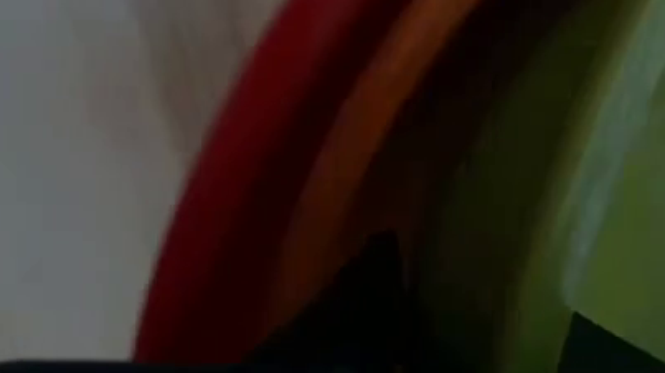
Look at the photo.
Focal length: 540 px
Q1. What's the range from the camera to point (264, 225)?
A1. Approximately 8.2 cm.

Q2. Point (203, 354) and point (121, 312): which of them is farther from the lens?
A2. Point (121, 312).

Q3. Which is further off, point (84, 332) or point (182, 316)?
A3. Point (84, 332).

Q4. I want the one farther from the camera, point (401, 251) or point (14, 301).
A4. Point (14, 301).

Q5. distance point (14, 301) and point (121, 312)
A5. Approximately 3.2 cm.

